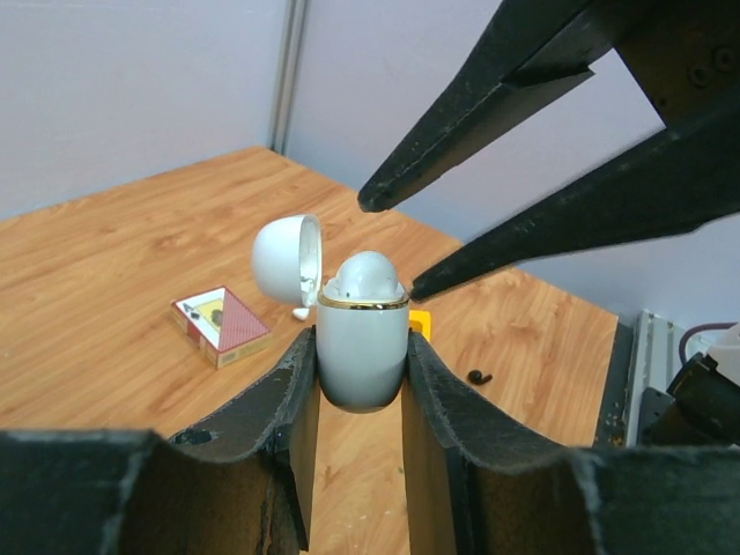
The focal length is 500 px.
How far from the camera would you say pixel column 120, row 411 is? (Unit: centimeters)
Maybe 43 cm.
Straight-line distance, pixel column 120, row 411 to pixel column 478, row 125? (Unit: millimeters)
approx 424 mm
